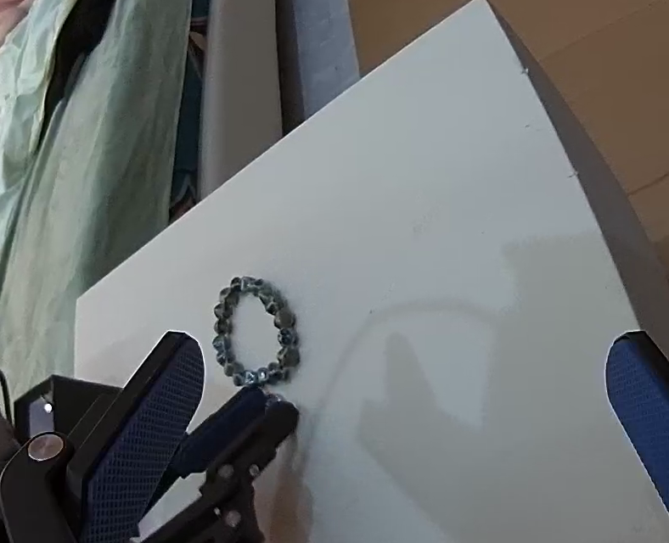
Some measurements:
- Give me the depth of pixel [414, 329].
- Approximately 21.3 cm.
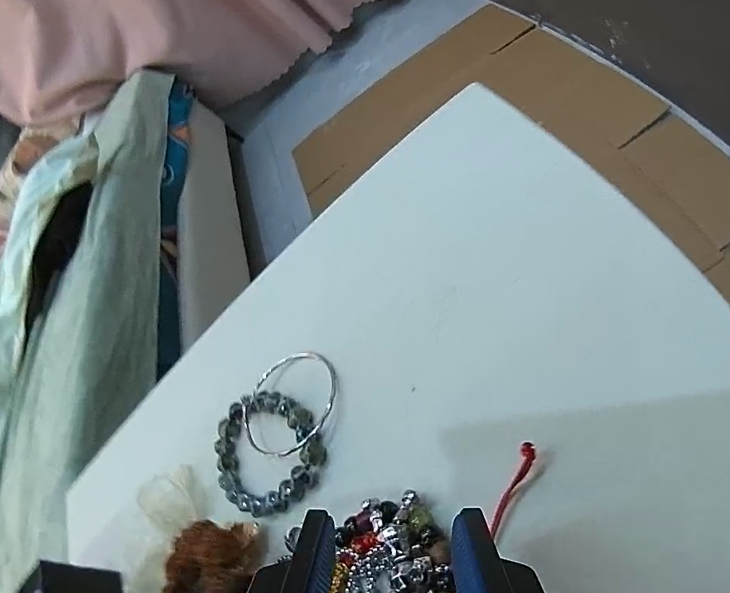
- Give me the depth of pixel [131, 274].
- Approximately 65.0 cm.
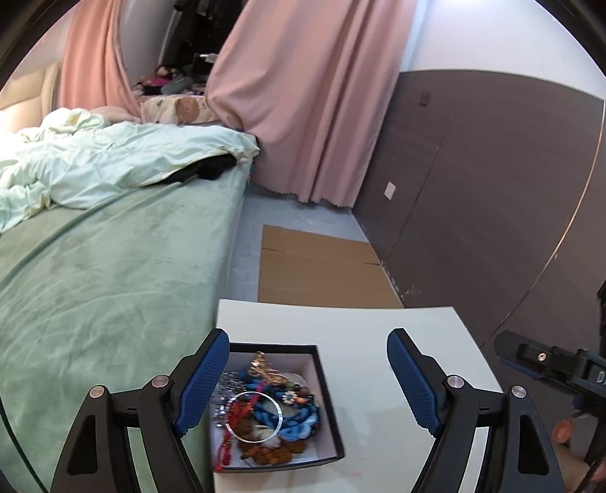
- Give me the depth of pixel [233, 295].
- Approximately 90.4 cm.
